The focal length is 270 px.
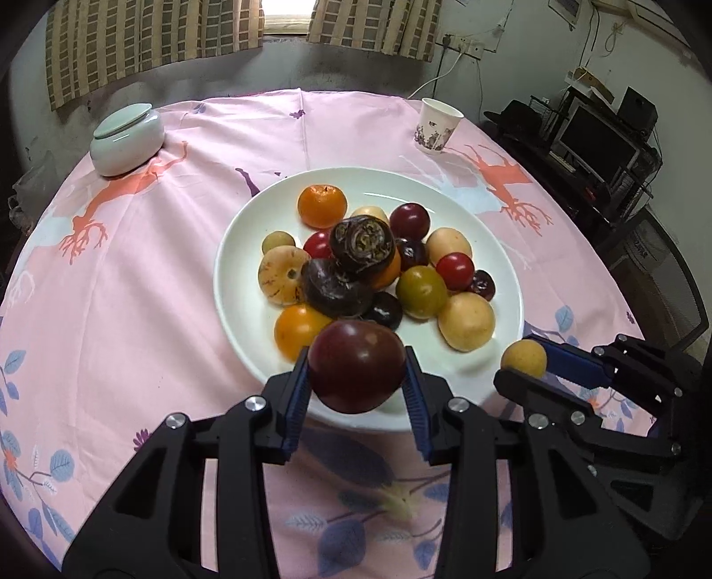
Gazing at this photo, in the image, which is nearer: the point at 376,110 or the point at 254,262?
the point at 254,262

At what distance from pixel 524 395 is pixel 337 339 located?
9.0 cm

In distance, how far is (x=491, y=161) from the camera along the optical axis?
1.372 ft

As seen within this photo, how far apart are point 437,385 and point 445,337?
0.373 feet

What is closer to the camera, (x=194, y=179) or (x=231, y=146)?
(x=194, y=179)

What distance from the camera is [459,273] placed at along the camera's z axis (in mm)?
203

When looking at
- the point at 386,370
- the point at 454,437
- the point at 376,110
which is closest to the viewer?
the point at 454,437

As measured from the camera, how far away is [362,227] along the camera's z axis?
0.174 meters

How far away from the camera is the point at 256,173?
297 millimetres

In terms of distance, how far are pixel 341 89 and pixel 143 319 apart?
108.1 cm

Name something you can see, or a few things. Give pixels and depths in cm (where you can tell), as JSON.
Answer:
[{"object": "pink patterned cloth", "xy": [111, 290]}, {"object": "paper cup", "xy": [437, 126], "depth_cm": 36.2}, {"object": "white plate", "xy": [236, 250], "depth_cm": 19.8}, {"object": "dark red plum", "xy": [356, 365], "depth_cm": 9.3}, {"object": "pale lidded jar", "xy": [127, 138]}]

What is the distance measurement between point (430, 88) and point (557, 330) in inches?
44.38

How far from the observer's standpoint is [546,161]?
80.7cm

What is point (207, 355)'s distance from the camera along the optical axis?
0.548 feet

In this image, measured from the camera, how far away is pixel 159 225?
0.753 feet

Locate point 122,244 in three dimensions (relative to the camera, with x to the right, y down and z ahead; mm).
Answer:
(-246, -40, 207)

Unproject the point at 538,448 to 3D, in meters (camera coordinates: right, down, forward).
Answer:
(0.050, 0.045, 0.052)

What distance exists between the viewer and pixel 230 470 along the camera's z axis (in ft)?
0.160
